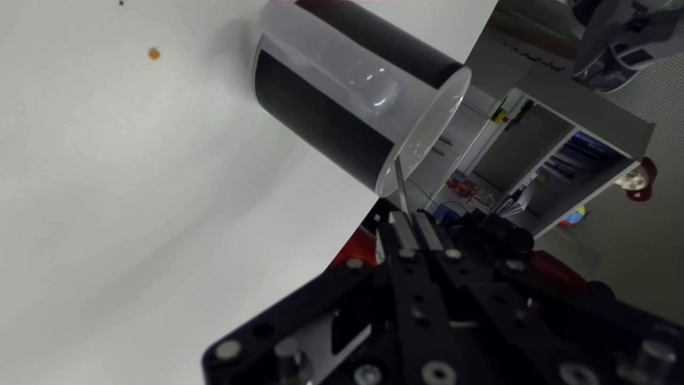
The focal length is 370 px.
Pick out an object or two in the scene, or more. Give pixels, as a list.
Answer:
- thin metal utensil (402,187)

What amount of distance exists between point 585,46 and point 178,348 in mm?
1324

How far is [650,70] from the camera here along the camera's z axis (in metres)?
2.149

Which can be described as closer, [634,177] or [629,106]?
[634,177]

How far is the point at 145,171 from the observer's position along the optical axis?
0.635 feet

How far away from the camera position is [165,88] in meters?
0.171

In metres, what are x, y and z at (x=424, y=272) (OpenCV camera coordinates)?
(0.026, 0.024, 0.108)

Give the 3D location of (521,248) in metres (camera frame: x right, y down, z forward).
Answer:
(0.835, 0.256, 1.649)

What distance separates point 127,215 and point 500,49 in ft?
8.386

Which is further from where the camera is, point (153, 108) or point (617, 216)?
point (617, 216)

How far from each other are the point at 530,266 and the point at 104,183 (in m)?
0.186

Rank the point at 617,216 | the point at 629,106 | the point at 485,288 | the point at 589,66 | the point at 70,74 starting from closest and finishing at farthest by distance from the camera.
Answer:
1. the point at 485,288
2. the point at 70,74
3. the point at 589,66
4. the point at 629,106
5. the point at 617,216

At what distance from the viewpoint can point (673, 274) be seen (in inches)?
99.82

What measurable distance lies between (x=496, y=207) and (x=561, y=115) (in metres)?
0.866

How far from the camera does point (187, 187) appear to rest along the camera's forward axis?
0.762 feet

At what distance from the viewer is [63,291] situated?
20.0cm

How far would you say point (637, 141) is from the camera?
197.9cm

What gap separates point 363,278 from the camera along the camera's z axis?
112 millimetres
